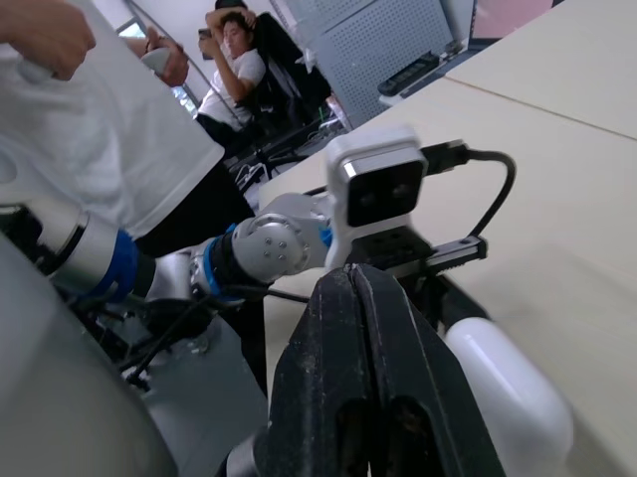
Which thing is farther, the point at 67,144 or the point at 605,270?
the point at 67,144

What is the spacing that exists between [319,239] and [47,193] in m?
0.223

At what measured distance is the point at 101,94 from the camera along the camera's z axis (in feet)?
2.266

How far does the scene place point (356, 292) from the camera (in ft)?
0.266

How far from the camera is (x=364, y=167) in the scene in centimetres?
18.1

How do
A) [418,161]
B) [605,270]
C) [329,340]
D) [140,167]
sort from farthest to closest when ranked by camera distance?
[140,167] → [605,270] → [418,161] → [329,340]

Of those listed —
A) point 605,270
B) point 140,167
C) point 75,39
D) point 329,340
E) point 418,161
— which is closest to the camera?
point 329,340

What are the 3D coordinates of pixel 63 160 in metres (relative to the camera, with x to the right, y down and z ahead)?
(-0.447, -0.142, 0.672)

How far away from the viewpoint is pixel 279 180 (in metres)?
0.823

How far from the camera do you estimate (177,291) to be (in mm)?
359

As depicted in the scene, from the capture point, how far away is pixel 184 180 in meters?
0.790

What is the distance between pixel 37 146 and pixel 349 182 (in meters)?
0.686

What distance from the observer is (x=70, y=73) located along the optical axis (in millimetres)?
555

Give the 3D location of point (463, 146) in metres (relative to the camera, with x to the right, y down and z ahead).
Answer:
(0.077, -0.051, 0.206)

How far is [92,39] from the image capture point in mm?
559

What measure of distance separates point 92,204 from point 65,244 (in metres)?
0.479

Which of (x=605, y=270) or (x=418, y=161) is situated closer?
(x=418, y=161)

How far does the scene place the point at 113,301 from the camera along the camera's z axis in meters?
0.340

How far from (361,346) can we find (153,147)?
31.31 inches

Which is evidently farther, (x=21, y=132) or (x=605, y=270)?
(x=21, y=132)

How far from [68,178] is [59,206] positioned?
17.73 inches

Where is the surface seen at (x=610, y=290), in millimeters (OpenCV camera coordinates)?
(199, 33, 261)

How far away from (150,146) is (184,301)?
50.9 centimetres
